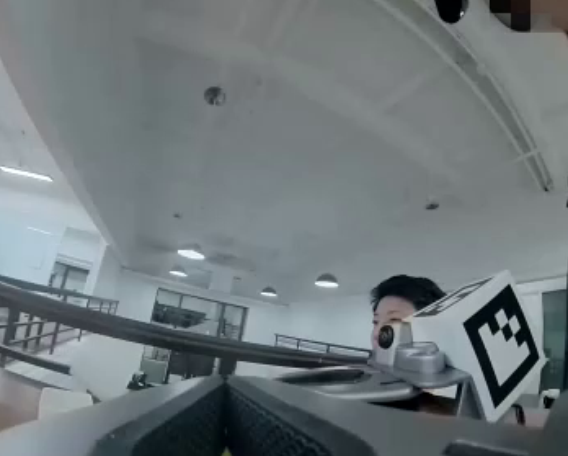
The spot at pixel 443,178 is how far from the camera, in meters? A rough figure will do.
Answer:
3.2
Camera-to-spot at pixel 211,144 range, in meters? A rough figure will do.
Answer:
3.1
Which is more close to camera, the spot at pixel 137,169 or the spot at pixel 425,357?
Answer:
spot at pixel 425,357
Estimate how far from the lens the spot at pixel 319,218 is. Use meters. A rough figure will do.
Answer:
4.2
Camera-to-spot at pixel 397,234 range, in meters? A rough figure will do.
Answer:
4.3
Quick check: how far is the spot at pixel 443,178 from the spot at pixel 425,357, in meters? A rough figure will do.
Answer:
3.8
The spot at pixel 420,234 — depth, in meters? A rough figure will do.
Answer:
4.2
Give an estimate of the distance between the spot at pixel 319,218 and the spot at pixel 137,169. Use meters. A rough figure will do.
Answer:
3.0
